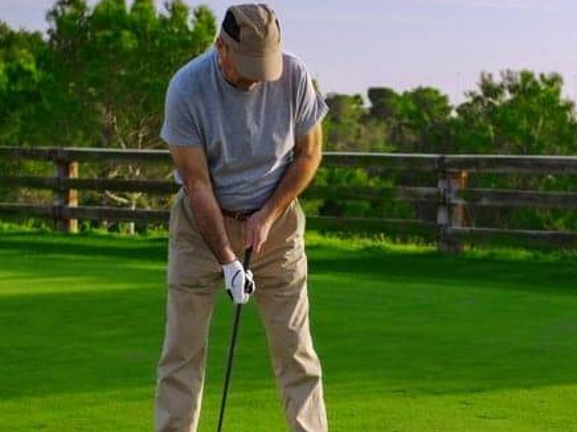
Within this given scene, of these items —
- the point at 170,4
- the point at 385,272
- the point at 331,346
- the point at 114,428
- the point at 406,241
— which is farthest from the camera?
the point at 170,4

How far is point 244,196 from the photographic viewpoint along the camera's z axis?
5.15 meters

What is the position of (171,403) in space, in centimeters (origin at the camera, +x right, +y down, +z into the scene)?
(-39, 62, 521)

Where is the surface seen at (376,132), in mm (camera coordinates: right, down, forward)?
(3682, -3493, 65387)

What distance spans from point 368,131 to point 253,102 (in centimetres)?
6074

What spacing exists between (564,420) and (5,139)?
111 ft

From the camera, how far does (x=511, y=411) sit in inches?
270

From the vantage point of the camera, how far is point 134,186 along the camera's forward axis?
56.9ft

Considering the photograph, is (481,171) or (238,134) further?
(481,171)

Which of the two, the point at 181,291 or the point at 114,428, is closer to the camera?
the point at 181,291

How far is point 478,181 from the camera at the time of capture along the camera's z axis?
44.6 m

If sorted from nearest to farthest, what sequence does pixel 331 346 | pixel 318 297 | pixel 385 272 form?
pixel 331 346
pixel 318 297
pixel 385 272

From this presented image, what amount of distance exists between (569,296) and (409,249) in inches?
154

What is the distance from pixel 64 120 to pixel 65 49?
17.9 ft

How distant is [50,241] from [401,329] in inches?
311

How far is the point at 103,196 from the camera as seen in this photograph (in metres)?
42.5

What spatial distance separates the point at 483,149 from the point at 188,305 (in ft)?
154

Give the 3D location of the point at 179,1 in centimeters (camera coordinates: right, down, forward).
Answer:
(-335, -662, 4888)

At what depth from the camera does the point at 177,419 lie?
5206mm

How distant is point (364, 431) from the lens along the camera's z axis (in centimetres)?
635

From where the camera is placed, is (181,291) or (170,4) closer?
(181,291)

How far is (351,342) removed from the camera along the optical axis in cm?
910

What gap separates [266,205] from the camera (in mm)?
5088
